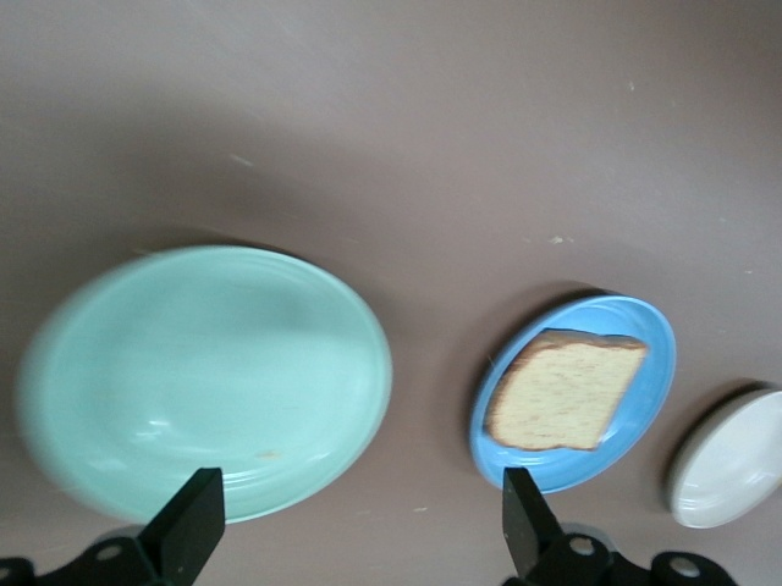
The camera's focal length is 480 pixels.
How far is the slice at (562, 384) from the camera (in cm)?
41.1
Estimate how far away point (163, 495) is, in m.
0.310
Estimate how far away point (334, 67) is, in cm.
25.0
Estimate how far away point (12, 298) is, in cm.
24.1
